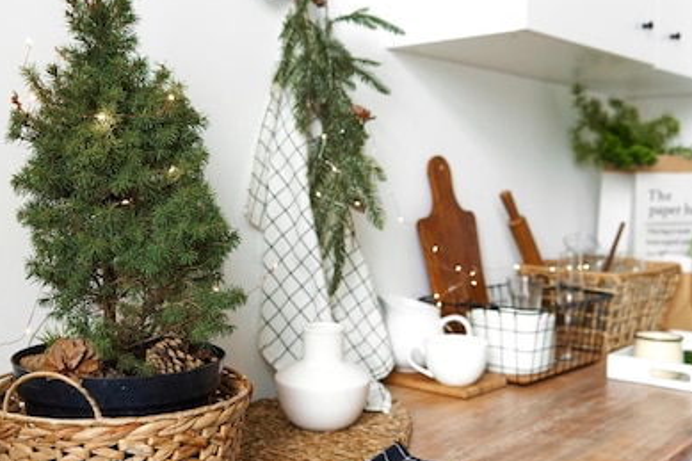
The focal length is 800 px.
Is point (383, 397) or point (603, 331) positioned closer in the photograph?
point (383, 397)

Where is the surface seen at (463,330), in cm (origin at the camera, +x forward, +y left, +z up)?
(152, -22, -19)

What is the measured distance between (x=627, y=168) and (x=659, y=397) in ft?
2.72

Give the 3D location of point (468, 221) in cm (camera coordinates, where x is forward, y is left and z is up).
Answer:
(167, -26, 2)

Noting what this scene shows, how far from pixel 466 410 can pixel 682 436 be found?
12.5 inches

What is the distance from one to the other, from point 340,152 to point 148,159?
0.51m

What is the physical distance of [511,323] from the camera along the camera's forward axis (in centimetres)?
144

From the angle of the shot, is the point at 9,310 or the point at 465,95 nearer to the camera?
the point at 9,310

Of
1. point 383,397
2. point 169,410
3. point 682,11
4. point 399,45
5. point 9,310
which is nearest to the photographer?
point 169,410

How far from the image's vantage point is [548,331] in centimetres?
145

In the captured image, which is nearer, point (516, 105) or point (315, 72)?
point (315, 72)

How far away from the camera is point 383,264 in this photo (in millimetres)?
1508

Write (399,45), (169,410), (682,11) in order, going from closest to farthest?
(169,410) → (399,45) → (682,11)

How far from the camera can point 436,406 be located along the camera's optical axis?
51.1 inches

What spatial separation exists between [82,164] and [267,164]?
1.67 ft

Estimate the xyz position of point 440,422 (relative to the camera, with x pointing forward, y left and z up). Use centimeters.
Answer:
(121, -14, -29)

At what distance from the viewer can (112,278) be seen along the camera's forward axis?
0.81 meters

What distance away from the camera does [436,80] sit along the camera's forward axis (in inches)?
64.0

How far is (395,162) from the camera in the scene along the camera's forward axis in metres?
1.52

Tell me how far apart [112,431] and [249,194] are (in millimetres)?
598

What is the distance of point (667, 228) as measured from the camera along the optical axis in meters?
2.03

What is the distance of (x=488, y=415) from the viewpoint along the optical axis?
1.25 metres

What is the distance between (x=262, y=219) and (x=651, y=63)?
906mm
